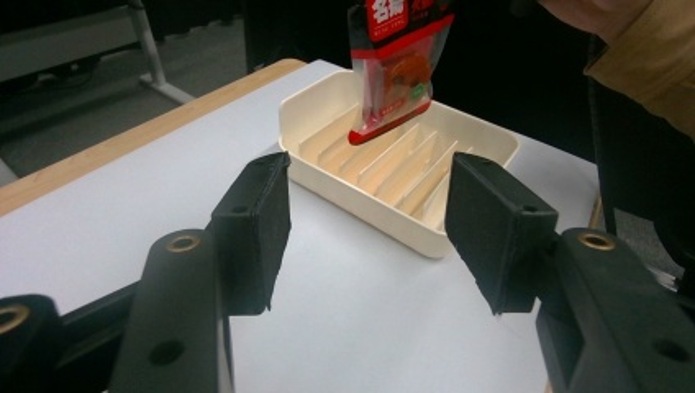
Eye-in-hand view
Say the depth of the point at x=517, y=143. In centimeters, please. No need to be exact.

about 36 cm

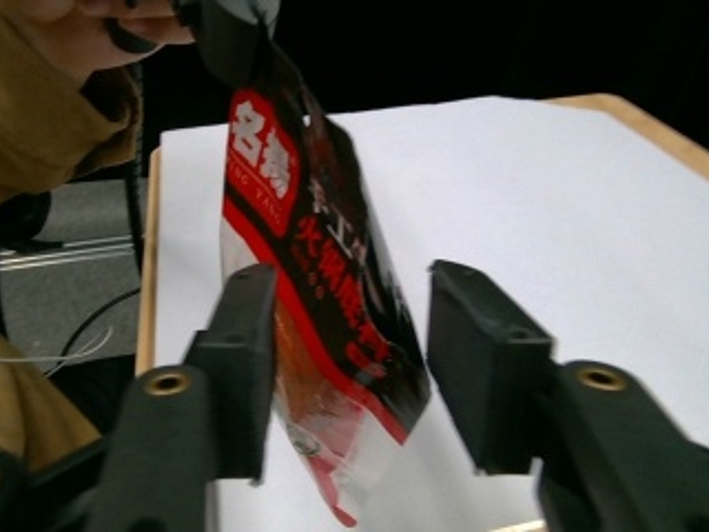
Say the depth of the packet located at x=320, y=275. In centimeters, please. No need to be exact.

about 13 cm

